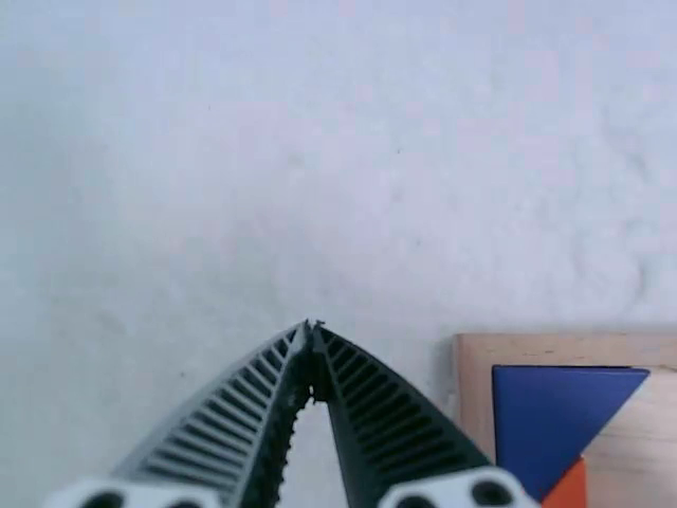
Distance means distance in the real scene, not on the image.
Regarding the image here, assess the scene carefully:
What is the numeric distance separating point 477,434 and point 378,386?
2.20 inches

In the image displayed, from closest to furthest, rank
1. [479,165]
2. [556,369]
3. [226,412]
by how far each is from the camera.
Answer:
[226,412], [556,369], [479,165]

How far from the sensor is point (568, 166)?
166mm

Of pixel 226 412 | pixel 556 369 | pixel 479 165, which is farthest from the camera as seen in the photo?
pixel 479 165

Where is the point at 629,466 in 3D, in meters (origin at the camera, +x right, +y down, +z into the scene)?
(0.089, 0.064, 0.145)

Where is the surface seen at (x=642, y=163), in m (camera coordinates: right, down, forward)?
(0.106, -0.032, 0.167)

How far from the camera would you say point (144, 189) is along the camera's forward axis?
164mm

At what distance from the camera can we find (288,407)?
0.103 metres

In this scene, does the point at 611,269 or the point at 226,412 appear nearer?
the point at 226,412

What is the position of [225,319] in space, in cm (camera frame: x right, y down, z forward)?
(-3.6, 2.1, 15.4)

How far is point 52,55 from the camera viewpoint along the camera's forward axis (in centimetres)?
17.4

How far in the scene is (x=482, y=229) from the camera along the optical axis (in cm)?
16.1

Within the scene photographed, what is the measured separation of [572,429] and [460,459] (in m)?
0.077

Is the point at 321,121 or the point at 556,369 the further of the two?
the point at 321,121

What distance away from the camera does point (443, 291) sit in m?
0.157

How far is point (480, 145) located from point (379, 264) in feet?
0.183

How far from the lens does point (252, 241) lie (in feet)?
0.525

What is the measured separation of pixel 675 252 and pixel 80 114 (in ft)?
0.687

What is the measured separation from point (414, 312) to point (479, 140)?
0.065m

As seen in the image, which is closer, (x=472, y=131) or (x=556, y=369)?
(x=556, y=369)

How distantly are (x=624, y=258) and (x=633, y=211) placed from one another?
0.68 inches

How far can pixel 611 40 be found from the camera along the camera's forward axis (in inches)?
6.96

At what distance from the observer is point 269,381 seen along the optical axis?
10.6cm
